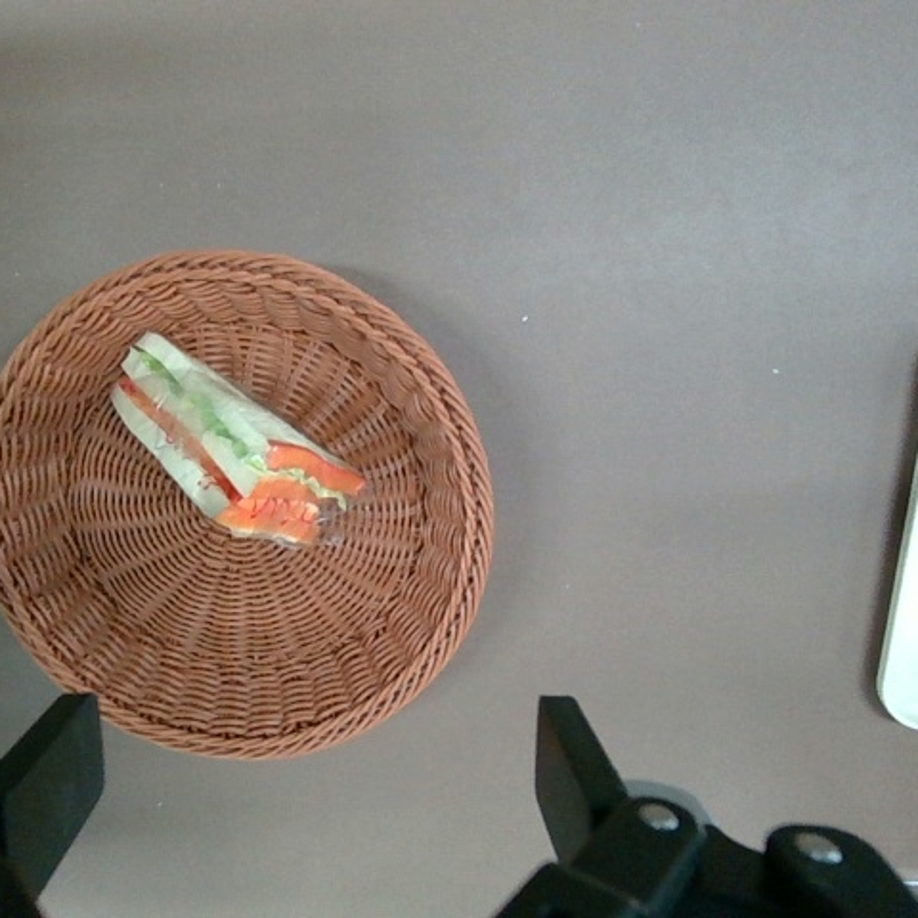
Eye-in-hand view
- After a vertical flip of this frame, where would the basket @ (50, 572) appear: left or right?
A. left
B. right
- A
- Suppose the arm on whichever side of the frame is closer handles the basket @ (50, 572). Is that the right-side arm?
A. yes
B. no
- B
